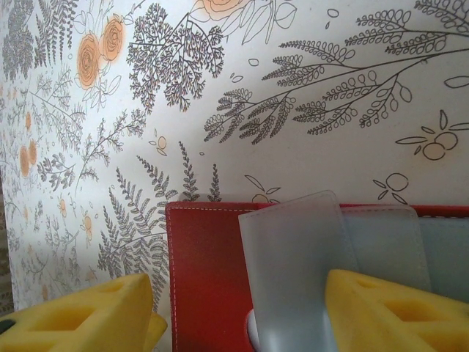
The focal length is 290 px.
Prompt: If I exchange the positions of the wallet at (205, 271) and the frosted sleeve at (300, 271), which way does the wallet at (205, 271) travel in this photo, left or right?
[A] right
[B] left
Response: A

Prompt: Shifting the frosted sleeve at (300, 271) which way, right or left in the camera view, would widen the horizontal gap between it and the wallet at (205, 271)?
[A] right
[B] left
Response: A

